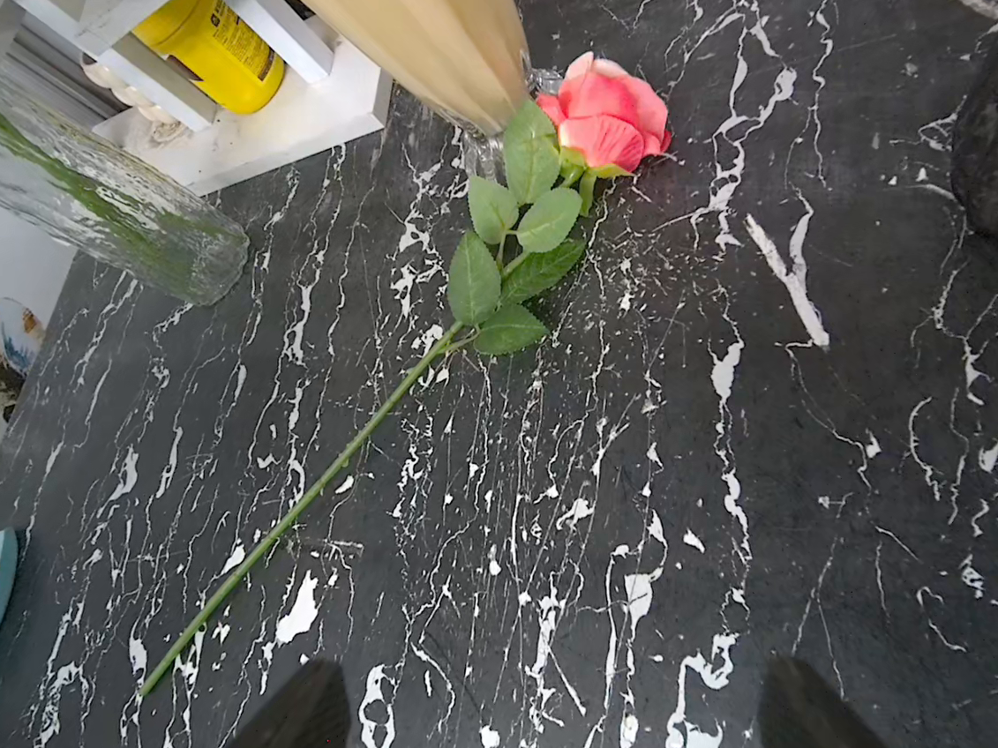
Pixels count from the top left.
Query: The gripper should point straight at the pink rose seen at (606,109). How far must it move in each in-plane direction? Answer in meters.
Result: right 0.02m; up 0.05m
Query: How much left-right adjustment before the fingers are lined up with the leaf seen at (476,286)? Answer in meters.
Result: left 0.05m
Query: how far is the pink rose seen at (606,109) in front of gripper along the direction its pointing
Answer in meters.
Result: 0.29m
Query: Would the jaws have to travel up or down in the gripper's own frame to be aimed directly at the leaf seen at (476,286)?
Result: down
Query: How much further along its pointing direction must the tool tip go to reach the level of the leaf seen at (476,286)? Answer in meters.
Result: 0.28m
